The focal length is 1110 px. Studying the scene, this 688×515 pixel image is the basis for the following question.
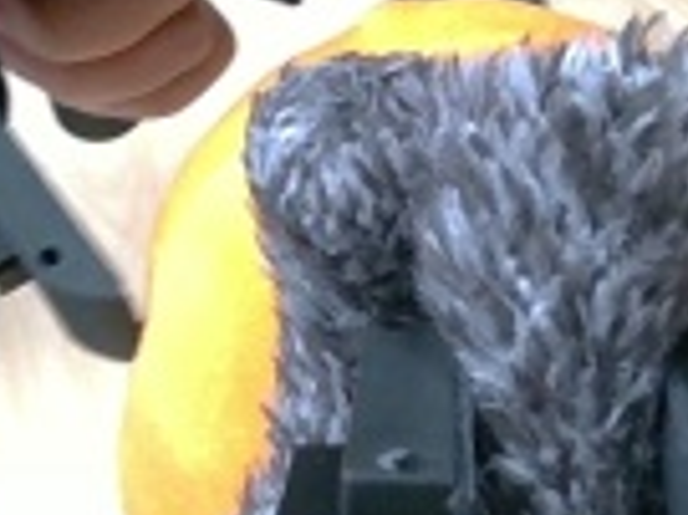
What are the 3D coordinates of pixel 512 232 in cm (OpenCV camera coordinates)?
(1.2, -0.2, 7.9)

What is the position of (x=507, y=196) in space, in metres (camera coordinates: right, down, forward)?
(0.012, -0.004, 0.080)

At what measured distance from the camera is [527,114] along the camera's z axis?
81 millimetres

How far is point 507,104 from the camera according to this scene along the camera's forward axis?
0.267 feet

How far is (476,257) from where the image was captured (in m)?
0.080

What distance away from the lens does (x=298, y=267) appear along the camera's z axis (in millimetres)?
86

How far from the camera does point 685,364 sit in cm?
8.0

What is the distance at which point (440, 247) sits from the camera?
8.1 cm

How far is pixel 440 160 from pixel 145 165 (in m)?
0.343

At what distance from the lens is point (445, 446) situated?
0.071m

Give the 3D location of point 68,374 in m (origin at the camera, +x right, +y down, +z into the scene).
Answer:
(-0.081, 0.035, 0.337)

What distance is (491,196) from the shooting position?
8.0 cm

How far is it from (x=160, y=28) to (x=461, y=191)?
17.7 cm

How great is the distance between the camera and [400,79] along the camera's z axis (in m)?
0.086

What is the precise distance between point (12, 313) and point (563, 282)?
0.318 m
